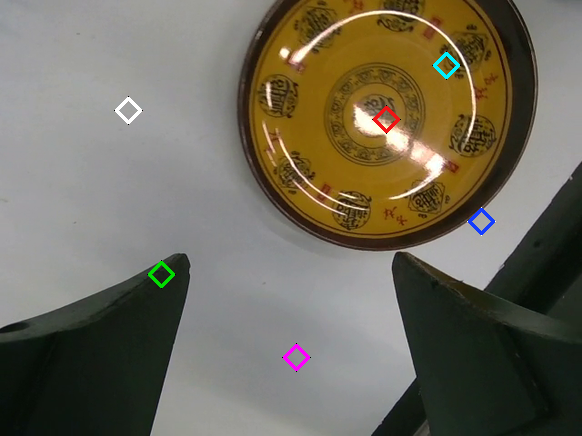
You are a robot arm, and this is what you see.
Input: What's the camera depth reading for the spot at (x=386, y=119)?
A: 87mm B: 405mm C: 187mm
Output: C
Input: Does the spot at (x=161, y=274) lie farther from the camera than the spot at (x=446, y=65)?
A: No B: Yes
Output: A
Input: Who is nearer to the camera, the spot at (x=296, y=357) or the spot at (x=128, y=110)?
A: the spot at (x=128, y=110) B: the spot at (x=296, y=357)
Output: A
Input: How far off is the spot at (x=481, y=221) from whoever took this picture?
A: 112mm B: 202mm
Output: B
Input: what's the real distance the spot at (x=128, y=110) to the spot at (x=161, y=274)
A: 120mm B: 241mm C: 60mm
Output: A
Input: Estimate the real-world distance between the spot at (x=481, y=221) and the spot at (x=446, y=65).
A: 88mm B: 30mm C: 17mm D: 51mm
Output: A
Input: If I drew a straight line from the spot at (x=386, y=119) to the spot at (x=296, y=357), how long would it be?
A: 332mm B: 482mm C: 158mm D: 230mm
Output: C
